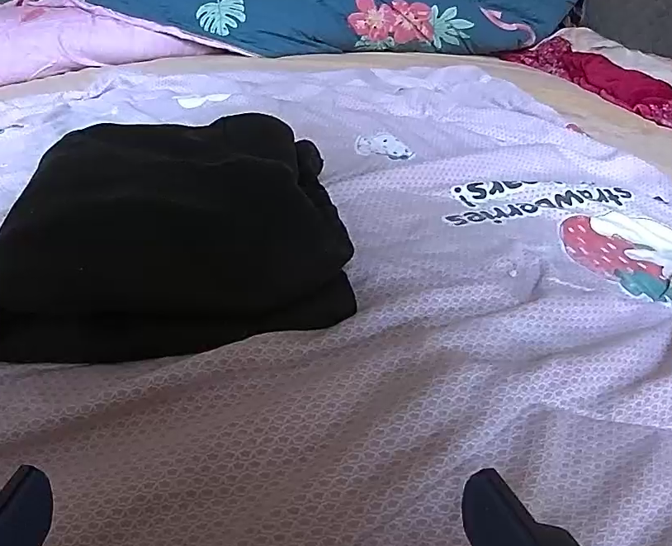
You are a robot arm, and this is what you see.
In this picture, how far from the camera is the spot at (87, 70)? Measure in centimeters. Number only.

102.2

Is it the spot at (373, 161) or the spot at (586, 10) that's closer to the camera?

spot at (373, 161)

Checking: how far is the spot at (42, 377) from the spot at (537, 96)? Measure in centimeters. Number only.

89.4

Tell me: the spot at (523, 538) or the spot at (112, 297), which is nearer the camera?

spot at (523, 538)

Distance to the spot at (537, 96) exceeds distance to the spot at (42, 377) by how much? Measure in centimeters. Number only.

63.2

